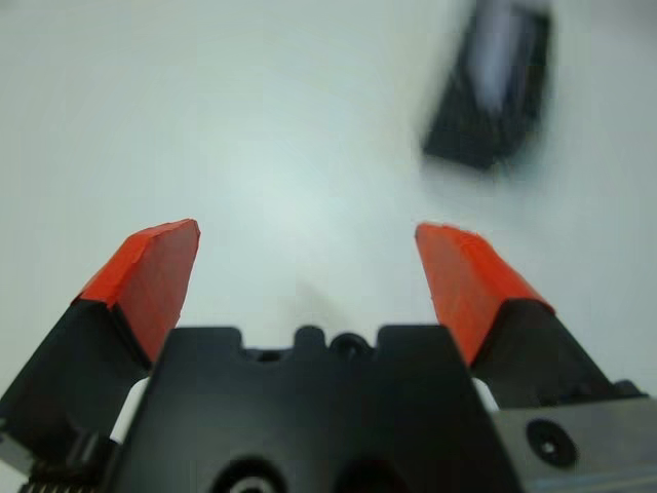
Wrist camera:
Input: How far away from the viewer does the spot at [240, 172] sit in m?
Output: 0.179
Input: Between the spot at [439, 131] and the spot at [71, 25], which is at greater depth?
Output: spot at [71, 25]
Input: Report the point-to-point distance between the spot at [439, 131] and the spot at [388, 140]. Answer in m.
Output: 0.028
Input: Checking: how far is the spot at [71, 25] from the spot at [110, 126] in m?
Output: 0.131
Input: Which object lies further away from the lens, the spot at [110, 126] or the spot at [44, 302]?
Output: spot at [110, 126]
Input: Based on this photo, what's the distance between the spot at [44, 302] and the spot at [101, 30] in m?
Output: 0.216
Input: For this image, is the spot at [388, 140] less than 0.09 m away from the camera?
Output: No
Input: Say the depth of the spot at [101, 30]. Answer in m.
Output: 0.235
